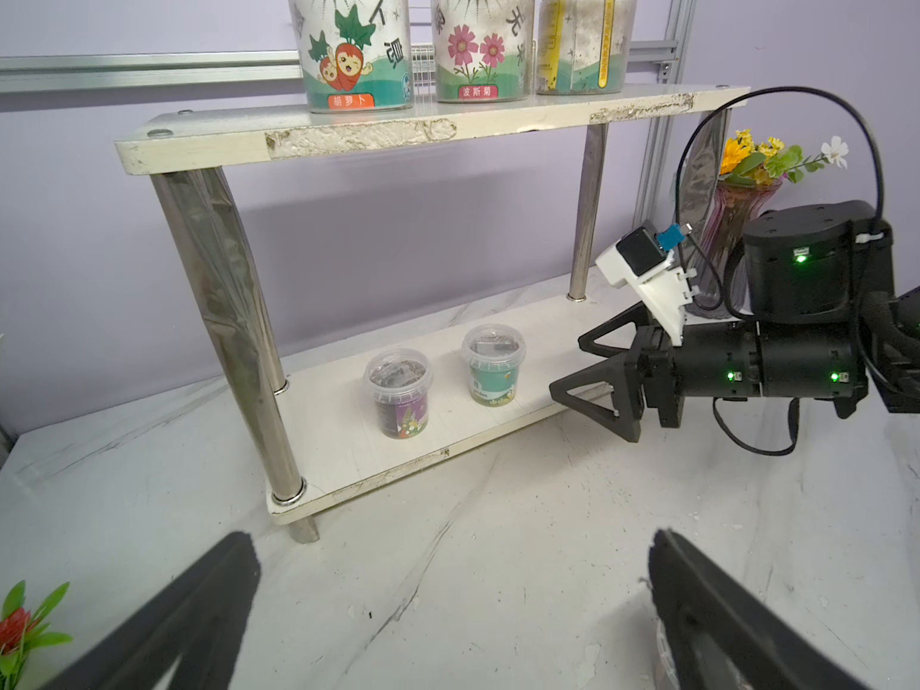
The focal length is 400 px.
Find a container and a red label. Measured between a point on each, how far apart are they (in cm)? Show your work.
Container: at (349, 13), depth ~ 25.7 cm
Red label: at (342, 100), depth ~ 28.0 cm
Gap across the image ~ 4.2 cm
Depth gap = 28.0 - 25.7 = 2.3 cm
Straight-line distance = sqrt(gap across the image**2 + depth gap**2) = sqrt(4.2**2 + 2.3**2) = 4.8 cm
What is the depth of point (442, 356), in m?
0.53
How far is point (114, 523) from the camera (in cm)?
42.4
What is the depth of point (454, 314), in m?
0.76
